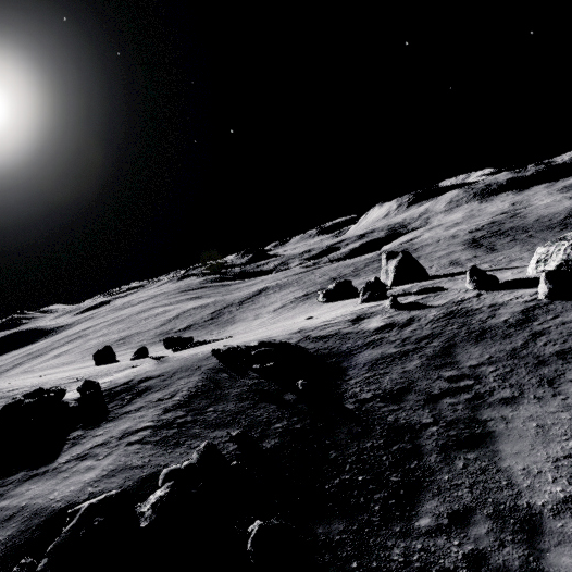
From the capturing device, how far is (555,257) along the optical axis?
22.1 m

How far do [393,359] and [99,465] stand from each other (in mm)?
10743

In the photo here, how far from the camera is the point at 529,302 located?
1647cm

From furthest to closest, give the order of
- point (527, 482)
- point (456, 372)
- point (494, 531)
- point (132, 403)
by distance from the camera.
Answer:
point (132, 403)
point (456, 372)
point (527, 482)
point (494, 531)

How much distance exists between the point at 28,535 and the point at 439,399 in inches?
440

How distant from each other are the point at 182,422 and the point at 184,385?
301 centimetres

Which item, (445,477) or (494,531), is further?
(445,477)

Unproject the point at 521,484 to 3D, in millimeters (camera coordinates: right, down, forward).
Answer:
(4868, 4143, 7218)

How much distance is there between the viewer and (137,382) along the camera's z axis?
51.7 ft

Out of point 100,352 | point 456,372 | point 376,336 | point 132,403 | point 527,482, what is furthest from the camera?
point 100,352

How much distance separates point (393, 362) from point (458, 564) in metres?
8.03

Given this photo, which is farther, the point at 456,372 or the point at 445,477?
the point at 456,372

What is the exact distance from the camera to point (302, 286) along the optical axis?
70944 millimetres

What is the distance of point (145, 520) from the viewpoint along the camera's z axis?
6.71 meters

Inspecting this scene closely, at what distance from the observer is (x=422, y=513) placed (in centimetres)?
690

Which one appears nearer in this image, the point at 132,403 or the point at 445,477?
the point at 445,477

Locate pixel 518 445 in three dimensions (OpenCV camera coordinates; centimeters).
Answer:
(545, 379, 825)

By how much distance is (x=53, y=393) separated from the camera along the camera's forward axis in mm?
15034

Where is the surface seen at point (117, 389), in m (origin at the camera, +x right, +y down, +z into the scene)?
(-7.69, 4.78, 15.37)

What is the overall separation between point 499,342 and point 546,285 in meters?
5.19

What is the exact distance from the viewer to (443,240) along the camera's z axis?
73.5 meters

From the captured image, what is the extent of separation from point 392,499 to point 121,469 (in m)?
7.02

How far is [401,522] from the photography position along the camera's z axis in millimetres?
6777
